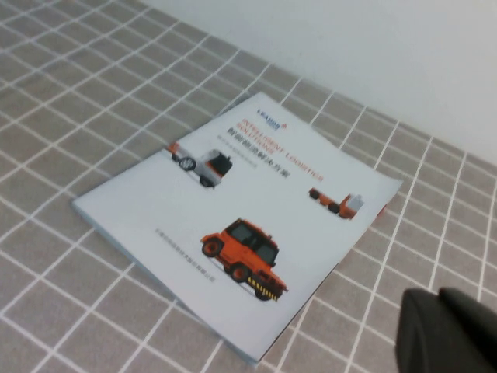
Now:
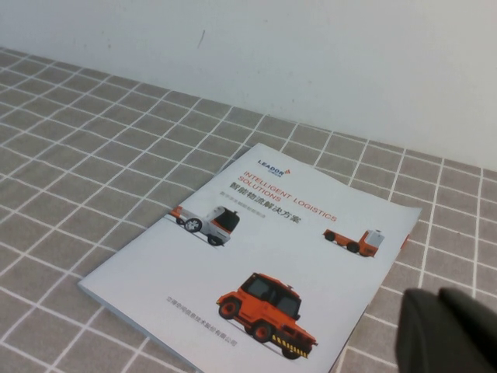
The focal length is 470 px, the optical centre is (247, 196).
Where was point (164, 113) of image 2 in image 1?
[171, 44]
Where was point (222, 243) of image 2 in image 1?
[213, 185]
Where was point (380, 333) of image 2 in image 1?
[345, 289]
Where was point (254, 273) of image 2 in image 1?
[239, 219]
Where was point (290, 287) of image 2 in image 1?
[270, 236]
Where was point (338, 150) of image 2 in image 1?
[336, 112]
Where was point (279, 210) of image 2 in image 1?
[271, 162]
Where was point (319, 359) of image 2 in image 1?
[287, 304]
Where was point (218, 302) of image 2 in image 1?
[202, 241]
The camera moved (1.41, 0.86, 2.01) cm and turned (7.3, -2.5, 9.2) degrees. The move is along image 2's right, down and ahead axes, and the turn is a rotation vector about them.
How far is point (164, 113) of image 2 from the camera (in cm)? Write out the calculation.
In image 1: (171, 44)
Lens distortion: small
Without the rotation = (171, 44) rotated by (-7.3, 2.5, -9.2) degrees = (176, 120)
Shift in x = 176 − 164 = 12 px
Pixels from centre = 176 − 247 = -71 px
Depth = (focal length × move right − pixels from centre × move ahead) ÷ shift = (470 × 1.41 − (-71) × 2.01) ÷ 12 = (662.7 − (-142.71)) ÷ 12 = 805.41 ÷ 12 = 67.1 cm
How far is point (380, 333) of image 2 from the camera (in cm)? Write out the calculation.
In image 1: (345, 289)
Lens distortion: small
Without the rotation = (345, 289) rotated by (-7.3, 2.5, -9.2) degrees = (389, 335)
Shift in x = 389 − 380 = 9 px, too small to triangulate
Estimated depth ≈ 40.6 cm
